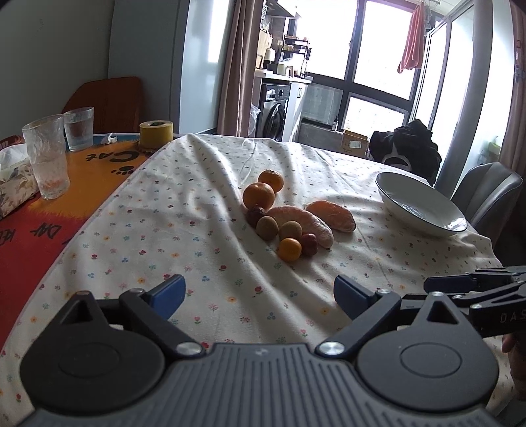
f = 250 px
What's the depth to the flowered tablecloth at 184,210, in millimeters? 304 mm
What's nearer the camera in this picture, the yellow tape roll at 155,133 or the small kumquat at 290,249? The small kumquat
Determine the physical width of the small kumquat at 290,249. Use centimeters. 2.5 cm
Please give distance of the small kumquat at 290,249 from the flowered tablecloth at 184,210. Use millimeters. 145 mm
